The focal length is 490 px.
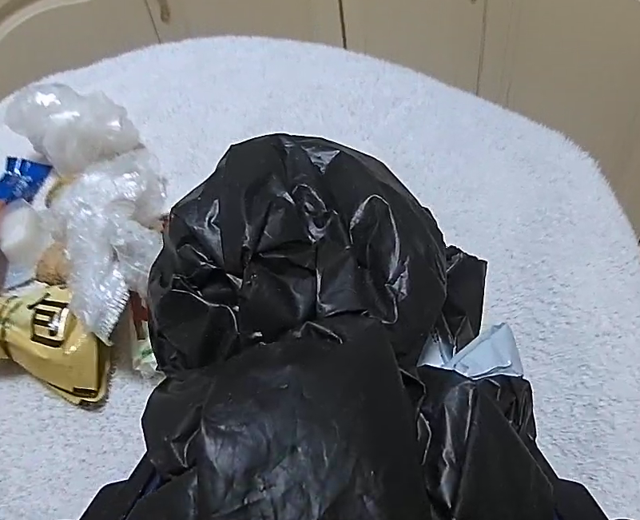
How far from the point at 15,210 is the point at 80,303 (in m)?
0.100

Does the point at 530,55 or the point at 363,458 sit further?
the point at 530,55

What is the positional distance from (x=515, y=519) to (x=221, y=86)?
26.3cm

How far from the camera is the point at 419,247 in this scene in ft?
0.363

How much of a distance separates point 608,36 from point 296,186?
2.161ft

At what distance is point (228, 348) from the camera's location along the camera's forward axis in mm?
100

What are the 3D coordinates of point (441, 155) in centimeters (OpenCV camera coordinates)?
(5.3, -4.6, 20.8)

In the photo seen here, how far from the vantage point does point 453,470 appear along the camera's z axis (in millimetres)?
75

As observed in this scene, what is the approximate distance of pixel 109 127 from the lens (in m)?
0.225

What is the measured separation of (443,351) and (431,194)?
10.4 centimetres

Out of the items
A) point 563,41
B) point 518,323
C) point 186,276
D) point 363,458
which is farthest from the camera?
point 563,41

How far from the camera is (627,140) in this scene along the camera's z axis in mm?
619

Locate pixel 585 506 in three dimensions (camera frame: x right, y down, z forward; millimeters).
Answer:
(51, 46, 75)

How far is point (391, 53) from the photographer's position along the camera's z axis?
0.972 meters

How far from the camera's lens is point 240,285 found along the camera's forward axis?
0.103 m

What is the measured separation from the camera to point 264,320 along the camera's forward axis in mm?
98

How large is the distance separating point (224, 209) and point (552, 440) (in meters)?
0.111

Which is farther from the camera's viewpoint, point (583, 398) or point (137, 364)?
point (137, 364)

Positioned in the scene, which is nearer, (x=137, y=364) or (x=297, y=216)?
(x=297, y=216)

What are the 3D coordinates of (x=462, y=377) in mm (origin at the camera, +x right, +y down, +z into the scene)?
(28, 23, 91)

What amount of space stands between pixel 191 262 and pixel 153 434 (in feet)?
0.126

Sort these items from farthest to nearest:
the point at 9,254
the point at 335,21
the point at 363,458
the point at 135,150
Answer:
1. the point at 335,21
2. the point at 135,150
3. the point at 9,254
4. the point at 363,458

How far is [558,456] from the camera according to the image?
0.402ft
